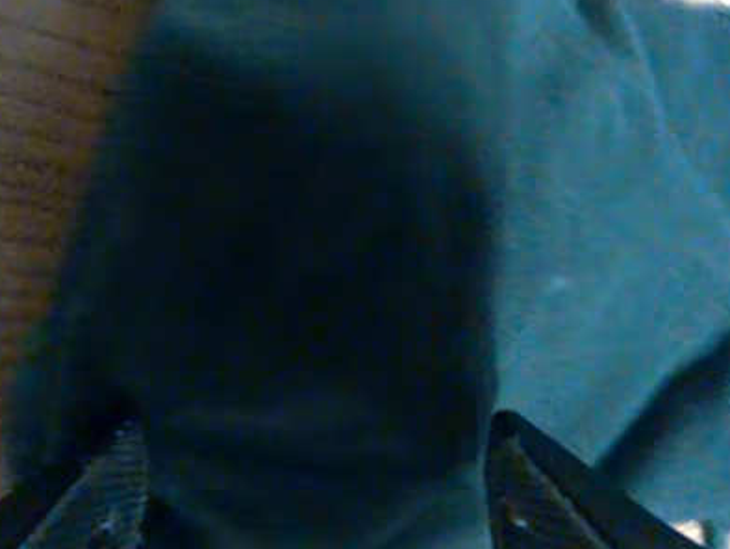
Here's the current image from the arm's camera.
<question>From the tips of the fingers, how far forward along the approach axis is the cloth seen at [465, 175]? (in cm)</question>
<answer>6.0cm</answer>
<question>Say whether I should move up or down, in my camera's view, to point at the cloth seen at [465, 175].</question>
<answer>Up</answer>
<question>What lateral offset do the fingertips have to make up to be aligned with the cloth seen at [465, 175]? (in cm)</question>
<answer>Right 3.9cm</answer>
